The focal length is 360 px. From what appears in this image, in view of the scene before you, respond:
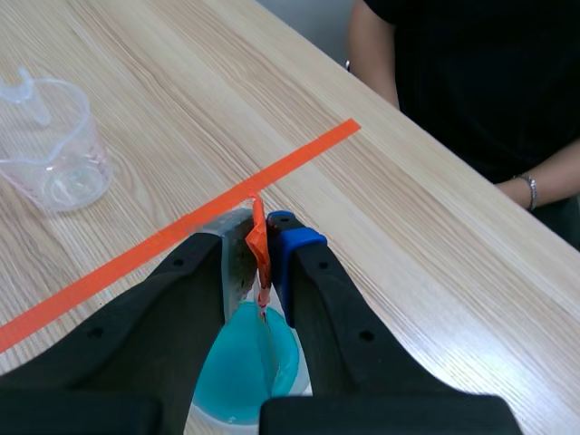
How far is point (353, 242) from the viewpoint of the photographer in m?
0.349

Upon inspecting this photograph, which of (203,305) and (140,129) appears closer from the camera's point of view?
(203,305)

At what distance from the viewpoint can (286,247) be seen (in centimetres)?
10.0

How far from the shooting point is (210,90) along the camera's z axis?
435 mm

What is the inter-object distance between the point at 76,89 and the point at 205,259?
0.287m

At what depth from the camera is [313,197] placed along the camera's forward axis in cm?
37.1

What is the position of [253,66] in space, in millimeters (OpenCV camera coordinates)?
(-55, -197, 466)

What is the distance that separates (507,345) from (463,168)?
201 mm

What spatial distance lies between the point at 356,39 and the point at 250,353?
57.6cm

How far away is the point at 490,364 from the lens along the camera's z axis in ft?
0.990

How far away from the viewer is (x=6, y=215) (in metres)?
0.322

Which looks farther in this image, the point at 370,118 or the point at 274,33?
the point at 274,33

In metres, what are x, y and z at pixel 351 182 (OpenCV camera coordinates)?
(0.060, -0.036, 0.386)

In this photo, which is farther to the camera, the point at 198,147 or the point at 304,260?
the point at 198,147

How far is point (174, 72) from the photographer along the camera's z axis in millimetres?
445

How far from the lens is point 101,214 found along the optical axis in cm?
33.4

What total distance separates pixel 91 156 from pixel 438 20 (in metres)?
0.528

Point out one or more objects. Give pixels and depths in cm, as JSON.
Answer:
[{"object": "orange tag", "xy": [258, 244], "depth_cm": 11.2}]
